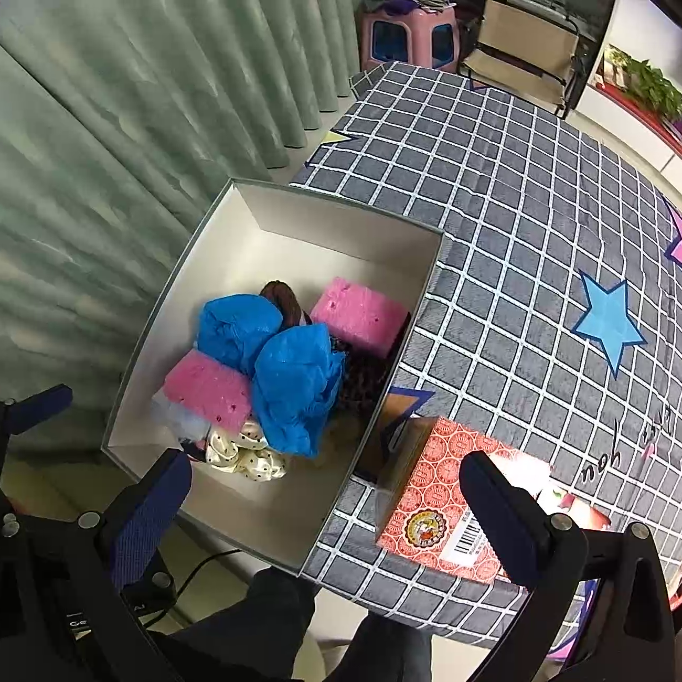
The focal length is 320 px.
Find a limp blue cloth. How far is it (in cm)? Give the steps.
Location: (295, 384)
Opposite edges: (281, 452), (307, 326)
Span in pixels = √((307 − 281)² + (452 − 326)²) = 129 px
True span ≈ 9.1 cm
Depth = focal length × true span / span in pixels = 320 × 9.1 / 129 = 22.6 cm
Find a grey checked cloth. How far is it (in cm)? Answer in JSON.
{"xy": [531, 204], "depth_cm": 31.1}
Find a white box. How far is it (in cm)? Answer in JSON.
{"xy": [260, 233], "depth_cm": 35.6}
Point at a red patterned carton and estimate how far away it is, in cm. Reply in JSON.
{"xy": [426, 524], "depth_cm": 14.5}
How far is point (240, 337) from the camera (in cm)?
23.7
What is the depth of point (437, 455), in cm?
15.2
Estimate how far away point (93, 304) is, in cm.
66.2
